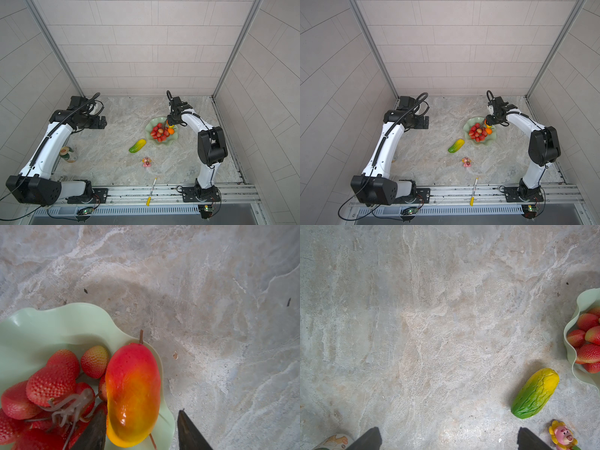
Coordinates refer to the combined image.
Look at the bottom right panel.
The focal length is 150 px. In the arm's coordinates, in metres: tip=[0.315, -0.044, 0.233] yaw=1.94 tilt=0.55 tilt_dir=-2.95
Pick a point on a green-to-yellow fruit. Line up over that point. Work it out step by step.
Green-to-yellow fruit: at (534, 393)
Where the gripper would land: (437, 382)
Error right in the picture ≈ 0.200 m
Error up in the picture ≈ -0.021 m
Picture right, in the arm's axes = (cos(yaw), sin(yaw)) = (cos(1.94), sin(1.94)) = (-0.361, 0.933)
Picture up, in the arm's axes = (-sin(yaw), cos(yaw)) = (-0.933, -0.361)
Move = error right × picture right + error up × picture up = 0.200 × (-0.361, 0.933) + (-0.021) × (-0.933, -0.361) = (-0.053, 0.194) m
Target = tip + move = (0.315, -0.044) + (-0.053, 0.194) = (0.262, 0.150) m
Distance to move = √((-0.053)² + 0.194²) = 0.201 m
Lined up already (within 0.02 m)? 0.201 ≥ 0.02, so no
